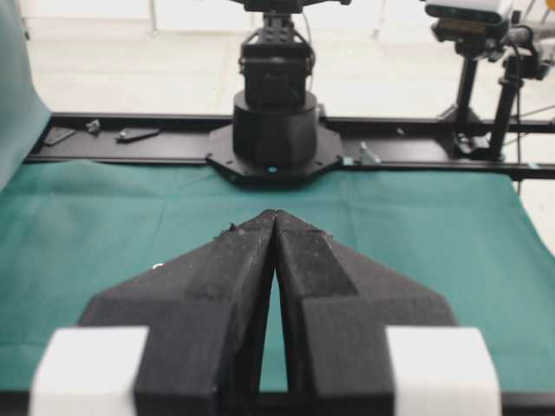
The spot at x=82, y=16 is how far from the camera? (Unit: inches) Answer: Around 135.8 in.
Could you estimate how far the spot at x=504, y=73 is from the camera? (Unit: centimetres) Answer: Around 77.4 cm.
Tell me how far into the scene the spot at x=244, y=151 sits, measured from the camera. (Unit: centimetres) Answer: Around 68.8 cm.
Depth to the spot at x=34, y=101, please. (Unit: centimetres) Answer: Around 74.1 cm.
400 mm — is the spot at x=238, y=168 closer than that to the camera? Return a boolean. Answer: False
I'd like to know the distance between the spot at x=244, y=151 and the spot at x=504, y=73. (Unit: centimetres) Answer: Around 39.0 cm.
